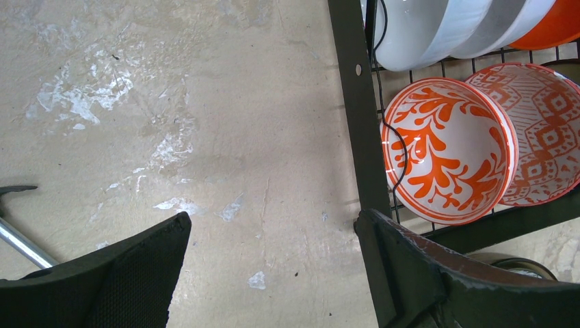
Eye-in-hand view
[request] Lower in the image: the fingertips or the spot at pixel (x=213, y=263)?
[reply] the spot at pixel (x=213, y=263)
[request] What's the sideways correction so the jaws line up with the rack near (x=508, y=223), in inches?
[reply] 8 inches right
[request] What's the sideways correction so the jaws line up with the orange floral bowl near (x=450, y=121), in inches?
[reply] 6 inches right
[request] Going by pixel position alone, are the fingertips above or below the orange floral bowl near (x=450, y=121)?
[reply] below
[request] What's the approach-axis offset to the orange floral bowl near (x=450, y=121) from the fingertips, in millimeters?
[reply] 117 millimeters
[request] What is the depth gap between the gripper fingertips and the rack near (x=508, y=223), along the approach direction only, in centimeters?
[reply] 6 centimeters
